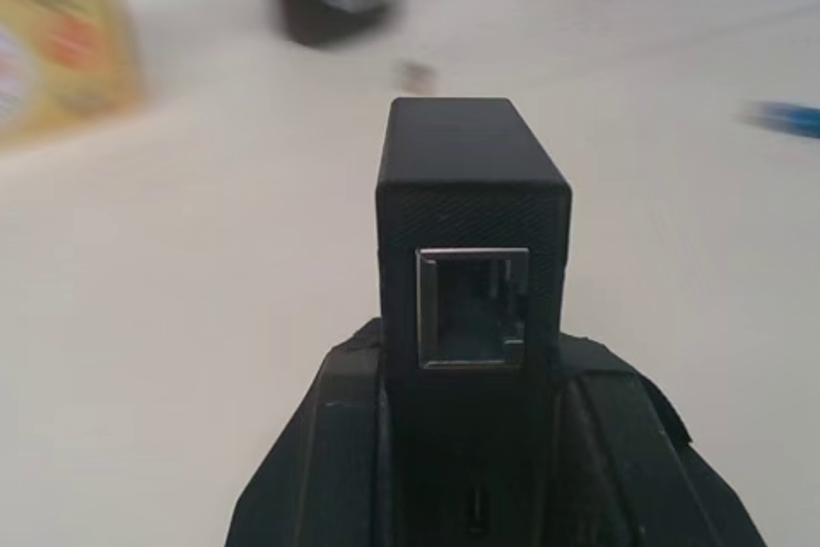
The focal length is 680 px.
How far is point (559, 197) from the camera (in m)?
0.071
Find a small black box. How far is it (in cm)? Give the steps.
Pixel: (472, 375)
Opposite edges: (383, 347), (557, 347)
Size in pixels = 557 - 383 = 174 px
True size ≈ 1.9 cm
Distance from the camera = focal length * true size / size in pixels = 680 * 1.9 / 174 = 7.4 cm
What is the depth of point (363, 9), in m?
0.358
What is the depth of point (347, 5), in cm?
35.1
